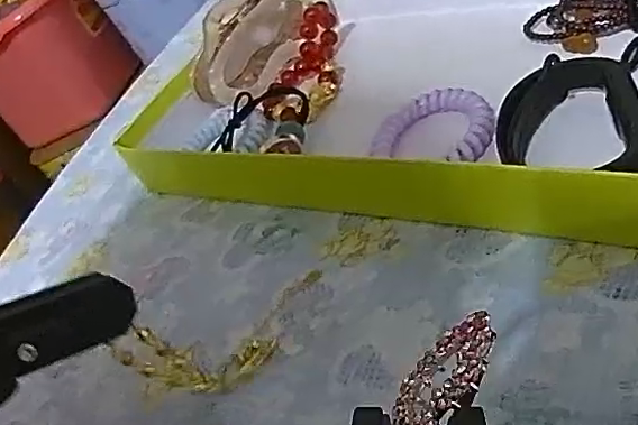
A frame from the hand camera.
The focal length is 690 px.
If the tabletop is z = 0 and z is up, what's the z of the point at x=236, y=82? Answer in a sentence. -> Relative to the tabletop, the height of the point at x=236, y=82 is 1.7 centimeters.
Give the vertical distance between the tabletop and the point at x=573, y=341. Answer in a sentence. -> Measured up from the tabletop, the point at x=573, y=341 is at 0.0 centimeters.
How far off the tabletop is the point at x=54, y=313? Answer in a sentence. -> Relative to the tabletop, the height of the point at x=54, y=313 is 7.1 centimeters.
